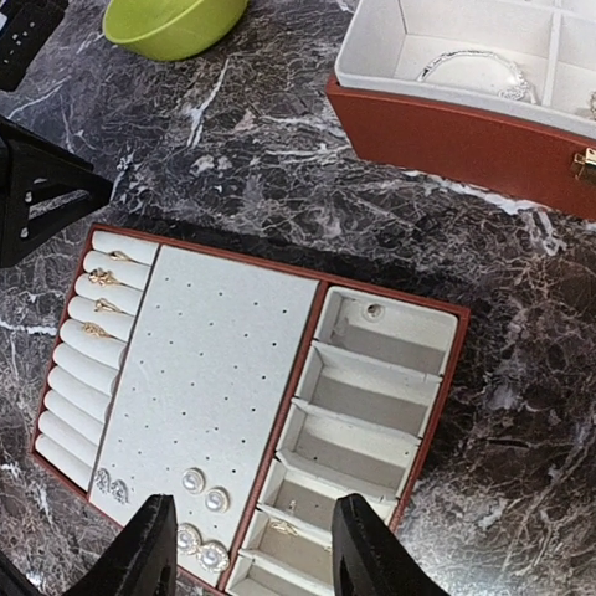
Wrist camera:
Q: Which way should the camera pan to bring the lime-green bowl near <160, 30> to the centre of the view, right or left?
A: left
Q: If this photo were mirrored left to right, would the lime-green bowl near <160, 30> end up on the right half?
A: yes
